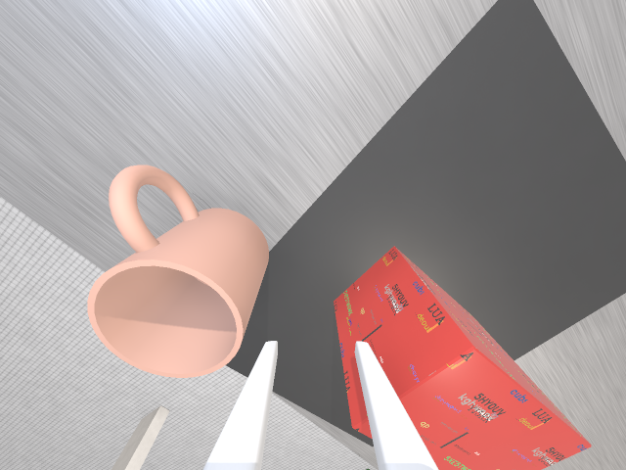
what is distance of the mug near column 171, row 302 to the camera
(1) 10.0 in
(2) 6.2 in
Answer: (2)
what is distance of the box near column 447, row 374 to the camera
(1) 3.9 in
(2) 1.1 in
(3) 7.2 in
(4) 2.1 in
Answer: (1)
what is distance of point column 155, row 216 to the camera
(1) 6.8 in
(2) 14.9 in
Answer: (1)
what is distance of point column 619, row 258 to the camera
(1) 7.5 in
(2) 29.6 in
(3) 14.9 in
Answer: (1)
